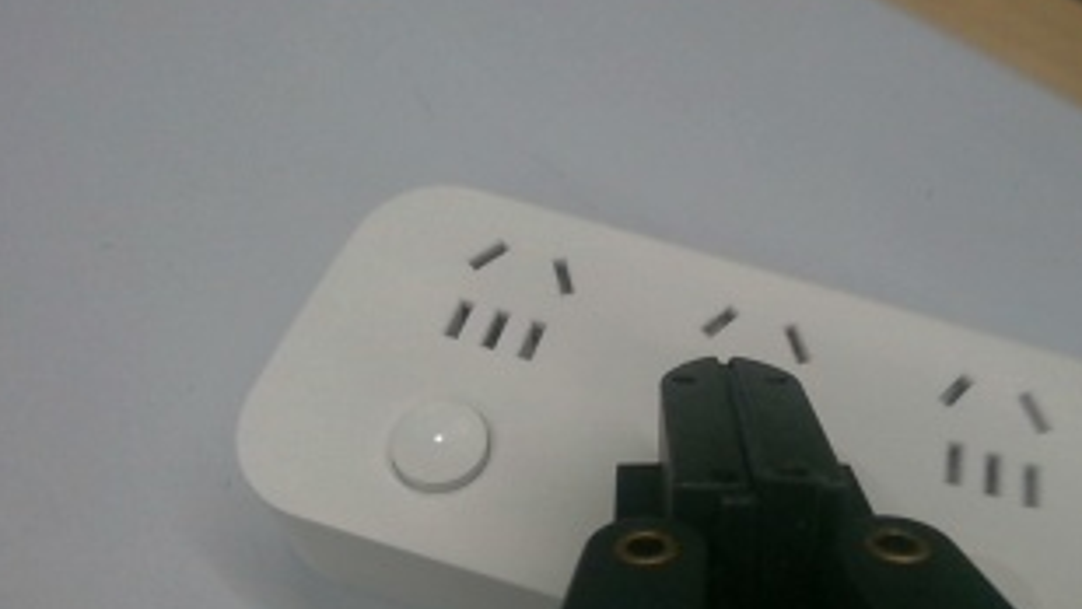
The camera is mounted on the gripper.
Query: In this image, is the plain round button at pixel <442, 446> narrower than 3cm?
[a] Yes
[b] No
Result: [a] Yes
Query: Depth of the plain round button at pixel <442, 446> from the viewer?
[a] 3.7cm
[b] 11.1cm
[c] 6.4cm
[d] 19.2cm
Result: [b] 11.1cm
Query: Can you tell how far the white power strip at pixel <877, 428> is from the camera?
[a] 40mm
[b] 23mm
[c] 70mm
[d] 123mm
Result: [d] 123mm
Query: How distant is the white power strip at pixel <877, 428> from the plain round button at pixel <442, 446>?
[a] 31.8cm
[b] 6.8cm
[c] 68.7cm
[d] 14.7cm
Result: [b] 6.8cm
